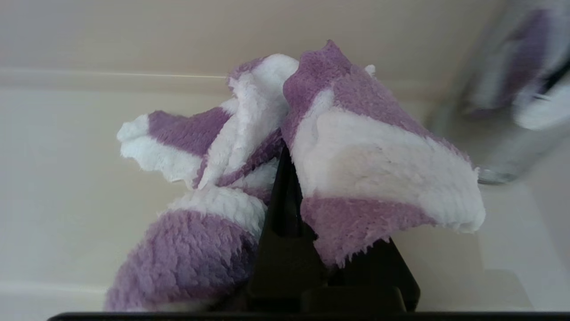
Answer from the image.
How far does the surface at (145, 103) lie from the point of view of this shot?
16 centimeters
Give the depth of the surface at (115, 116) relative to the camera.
16 centimeters
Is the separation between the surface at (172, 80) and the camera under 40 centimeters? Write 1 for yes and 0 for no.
1
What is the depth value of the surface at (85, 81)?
17 centimeters
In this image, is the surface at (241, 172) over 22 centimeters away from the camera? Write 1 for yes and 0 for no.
0
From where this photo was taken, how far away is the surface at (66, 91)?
17 centimeters
